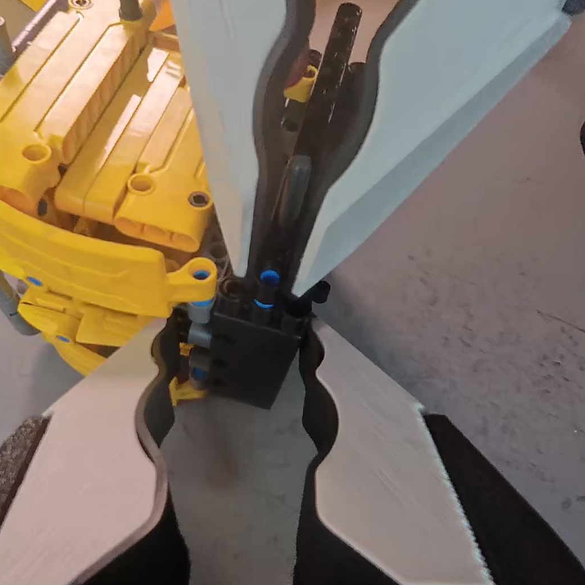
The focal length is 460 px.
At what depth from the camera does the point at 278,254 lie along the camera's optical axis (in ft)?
0.378

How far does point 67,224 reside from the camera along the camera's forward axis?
123 millimetres

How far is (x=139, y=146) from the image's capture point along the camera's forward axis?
13.2 cm

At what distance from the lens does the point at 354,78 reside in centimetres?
15.3

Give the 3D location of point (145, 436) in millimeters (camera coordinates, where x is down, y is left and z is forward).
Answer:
(28, 29, 82)

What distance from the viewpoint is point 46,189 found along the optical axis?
0.115m

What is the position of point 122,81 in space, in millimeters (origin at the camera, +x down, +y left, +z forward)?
(-62, 53, 146)

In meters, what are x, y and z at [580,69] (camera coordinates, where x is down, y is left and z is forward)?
(-0.146, -0.194, 0.369)

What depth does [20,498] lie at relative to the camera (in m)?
0.066

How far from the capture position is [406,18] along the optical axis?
0.078 meters

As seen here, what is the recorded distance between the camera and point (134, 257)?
10.0cm

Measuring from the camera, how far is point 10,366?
173mm
